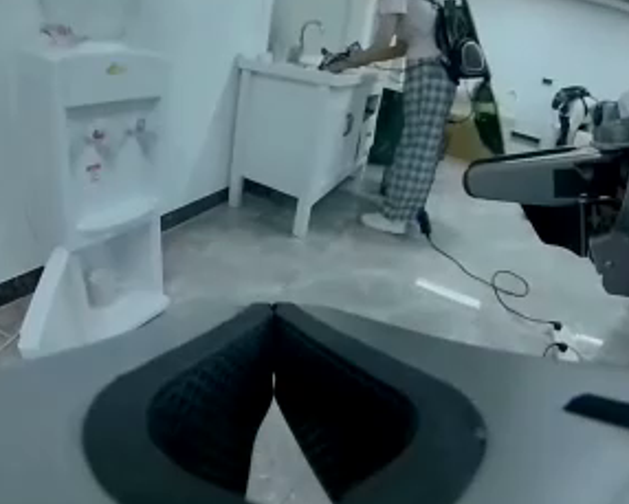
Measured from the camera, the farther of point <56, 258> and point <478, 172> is point <56, 258>.
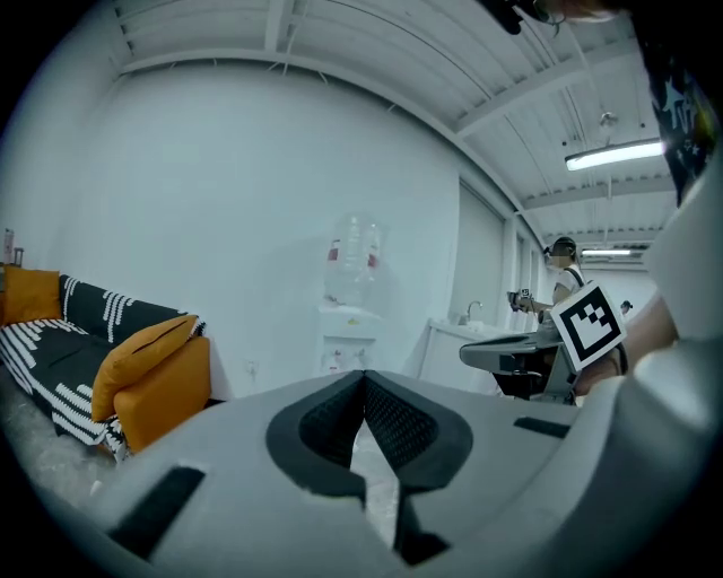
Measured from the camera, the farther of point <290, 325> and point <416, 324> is point <416, 324>.
